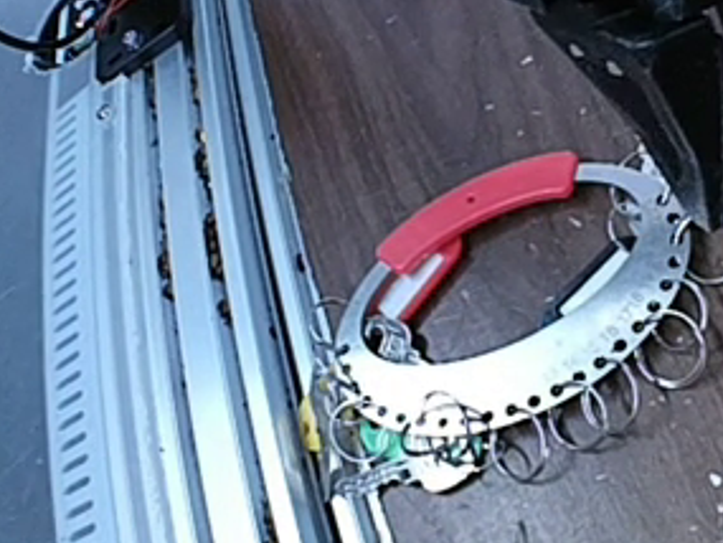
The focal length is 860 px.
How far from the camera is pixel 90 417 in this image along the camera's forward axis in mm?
383

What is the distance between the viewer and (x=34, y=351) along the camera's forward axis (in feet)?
1.399

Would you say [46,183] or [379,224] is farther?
[46,183]

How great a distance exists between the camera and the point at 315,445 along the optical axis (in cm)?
31.6

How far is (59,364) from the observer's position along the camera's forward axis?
0.411 meters

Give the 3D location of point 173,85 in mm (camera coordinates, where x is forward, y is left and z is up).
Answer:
(464, 106, 100)

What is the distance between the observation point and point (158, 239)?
1.365 feet

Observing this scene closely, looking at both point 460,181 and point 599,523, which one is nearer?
point 599,523

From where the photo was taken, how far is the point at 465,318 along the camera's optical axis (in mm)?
303

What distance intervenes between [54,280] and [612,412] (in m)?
0.305

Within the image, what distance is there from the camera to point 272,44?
0.431 meters

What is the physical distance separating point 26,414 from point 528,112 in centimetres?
28.2

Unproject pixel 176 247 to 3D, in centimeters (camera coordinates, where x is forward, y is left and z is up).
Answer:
(40.3, 8.8, 1.0)

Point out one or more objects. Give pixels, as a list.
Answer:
- keyring (541, 326)

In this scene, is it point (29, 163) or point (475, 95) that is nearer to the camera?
point (475, 95)

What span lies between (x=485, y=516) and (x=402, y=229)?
112mm

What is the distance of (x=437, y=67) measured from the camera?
361 mm

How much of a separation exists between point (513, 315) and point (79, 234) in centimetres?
25.6
